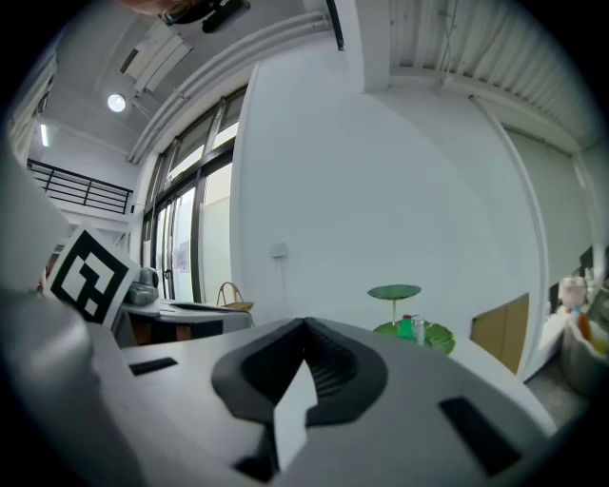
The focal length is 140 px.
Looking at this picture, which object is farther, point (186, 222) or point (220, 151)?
point (186, 222)

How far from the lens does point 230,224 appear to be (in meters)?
0.938

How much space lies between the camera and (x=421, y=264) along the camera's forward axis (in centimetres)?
60.5

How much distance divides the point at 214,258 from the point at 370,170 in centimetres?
163.8

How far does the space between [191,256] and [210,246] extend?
34.4 cm

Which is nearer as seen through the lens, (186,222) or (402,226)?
(402,226)

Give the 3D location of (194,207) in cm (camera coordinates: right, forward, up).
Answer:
(-142.5, 152.7, 48.2)

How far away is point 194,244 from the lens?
1.495m

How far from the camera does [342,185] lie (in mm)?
759

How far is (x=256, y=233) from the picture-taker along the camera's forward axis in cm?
89.2

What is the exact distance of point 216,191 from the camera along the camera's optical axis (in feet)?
5.050

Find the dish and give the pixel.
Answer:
[433,336]

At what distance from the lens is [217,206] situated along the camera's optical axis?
147.5 centimetres

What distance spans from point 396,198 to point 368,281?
46.0cm

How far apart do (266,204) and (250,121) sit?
3.152 feet

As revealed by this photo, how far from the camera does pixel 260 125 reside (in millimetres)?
1003

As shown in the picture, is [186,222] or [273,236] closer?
[273,236]

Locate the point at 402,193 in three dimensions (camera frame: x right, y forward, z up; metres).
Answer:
(0.511, 0.663, 0.280)
